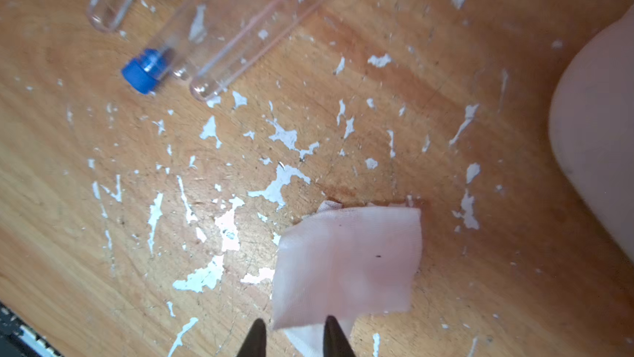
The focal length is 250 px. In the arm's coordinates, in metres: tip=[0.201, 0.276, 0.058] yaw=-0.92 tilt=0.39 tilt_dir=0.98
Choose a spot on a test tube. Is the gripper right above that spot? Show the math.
Test tube: pixel (238, 13)
Going straight down, the gripper lands at: (308, 272)
Offset right in the picture: about -0.041 m
Offset up in the picture: about 0.138 m
Picture right, in the arm's axes = (cos(yaw), sin(yaw)) = (cos(-0.92), sin(-0.92)) = (0.606, -0.796)
Picture up, in the arm's axes = (-sin(yaw), cos(yaw)) = (0.796, 0.606)
Move = offset right * picture right + offset up * picture up = -0.041 * (0.606, -0.796) + 0.138 * (0.796, 0.606) = (0.085, 0.116) m
Goal = tip + move = (0.201, 0.276) + (0.085, 0.116) = (0.286, 0.392) m
Length of the move = sqrt(0.085^2 + 0.116^2) = 0.144 m
Lined up (within 0.02 m)? 0.144 >= 0.02, so no
